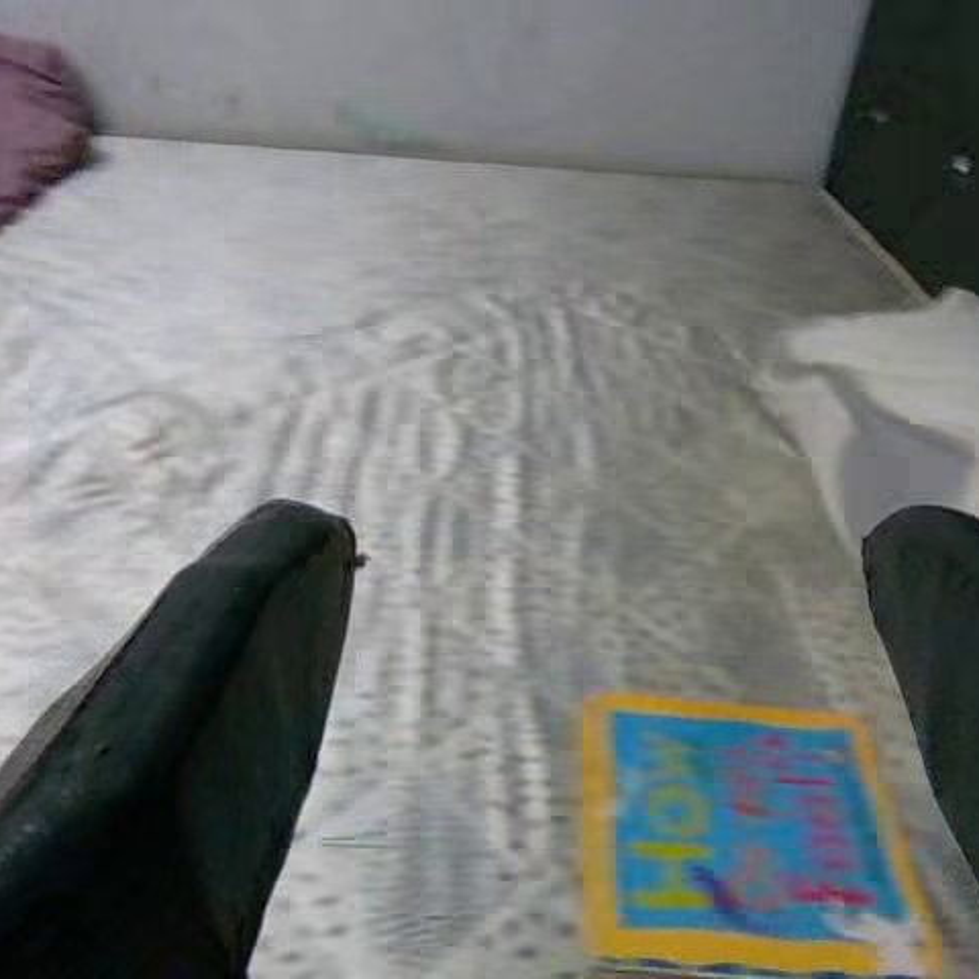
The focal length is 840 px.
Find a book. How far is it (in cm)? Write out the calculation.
Location: (743, 855)
Edges: (584, 830), (908, 840)
Size in pixels = √((908 − 584)² + (840 − 830)²) = 324 px
Physical size ≈ 19.4 cm
Distance = focal length × physical size ÷ size in pixels = 840 × 19.4 ÷ 324 = 50.3 cm
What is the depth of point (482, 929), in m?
0.43
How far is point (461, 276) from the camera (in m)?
1.08
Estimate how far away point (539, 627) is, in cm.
60.2
